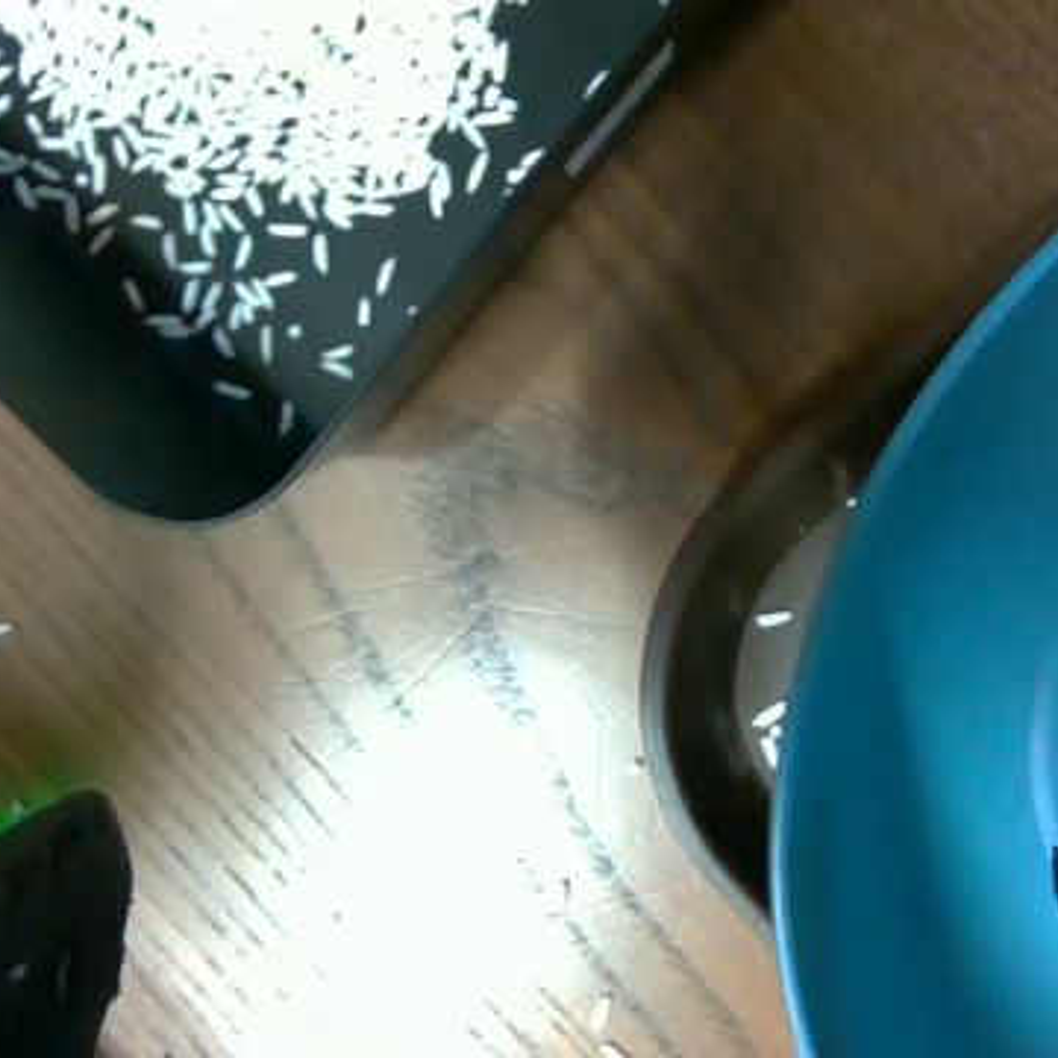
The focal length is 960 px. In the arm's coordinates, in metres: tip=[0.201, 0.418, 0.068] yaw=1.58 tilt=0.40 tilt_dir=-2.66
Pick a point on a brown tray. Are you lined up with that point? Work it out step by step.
Brown tray: pixel (683, 692)
Where the gripper would land: (654, 706)
Error right in the picture ~ 0.005 m
Error up in the picture ~ 0.002 m
Picture right, in the arm's axes = (cos(yaw), sin(yaw)) = (cos(1.58), sin(1.58)) = (-0.009, 1.000)
Picture up, in the arm's axes = (-sin(yaw), cos(yaw)) = (-1.000, -0.009)
Move = error right * picture right + error up * picture up = 0.005 * (-0.009, 1.000) + 0.002 * (-1.000, -0.009) = (-0.002, 0.005) m
New position = tip + move = (0.201, 0.418) + (-0.002, 0.005) = (0.199, 0.423) m
Length of the move = sqrt((-0.002)**2 + 0.005**2) = 0.005 m
Lined up (within 0.02 m)? 0.005 < 0.02, so yes
